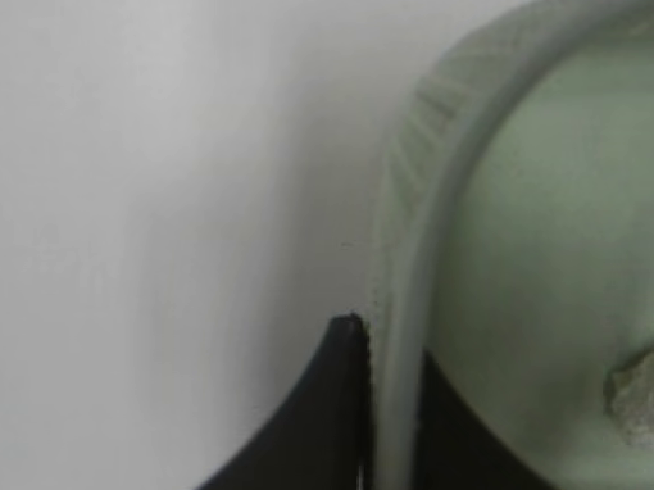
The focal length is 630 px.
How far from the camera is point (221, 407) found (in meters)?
0.238

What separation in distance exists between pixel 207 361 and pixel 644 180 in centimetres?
15.7

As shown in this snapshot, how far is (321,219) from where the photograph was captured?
0.714 feet

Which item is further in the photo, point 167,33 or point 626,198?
point 167,33

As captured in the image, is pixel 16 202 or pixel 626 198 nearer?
pixel 626 198

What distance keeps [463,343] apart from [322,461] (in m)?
0.117

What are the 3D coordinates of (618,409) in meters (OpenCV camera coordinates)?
(0.088, 0.050, 0.192)

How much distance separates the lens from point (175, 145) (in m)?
0.210

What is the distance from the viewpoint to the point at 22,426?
238 millimetres

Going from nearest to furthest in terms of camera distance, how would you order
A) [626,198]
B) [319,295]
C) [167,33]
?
[626,198] < [167,33] < [319,295]

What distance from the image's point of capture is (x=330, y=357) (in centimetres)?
10.1

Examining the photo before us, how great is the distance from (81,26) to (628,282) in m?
0.185

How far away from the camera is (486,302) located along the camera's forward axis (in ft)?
0.598

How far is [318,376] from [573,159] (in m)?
0.113

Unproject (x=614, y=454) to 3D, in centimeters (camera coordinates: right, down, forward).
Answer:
(8.9, 6.5, 19.7)

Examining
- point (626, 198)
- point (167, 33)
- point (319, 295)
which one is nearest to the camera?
point (626, 198)

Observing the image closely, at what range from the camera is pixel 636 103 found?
0.552ft

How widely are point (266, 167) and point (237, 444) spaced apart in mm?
105

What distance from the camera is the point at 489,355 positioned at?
0.612ft

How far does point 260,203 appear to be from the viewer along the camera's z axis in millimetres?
216

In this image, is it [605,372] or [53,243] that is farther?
[53,243]

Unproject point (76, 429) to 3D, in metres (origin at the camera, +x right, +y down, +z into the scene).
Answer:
(-0.090, 0.066, 0.239)

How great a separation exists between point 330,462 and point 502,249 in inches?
4.61
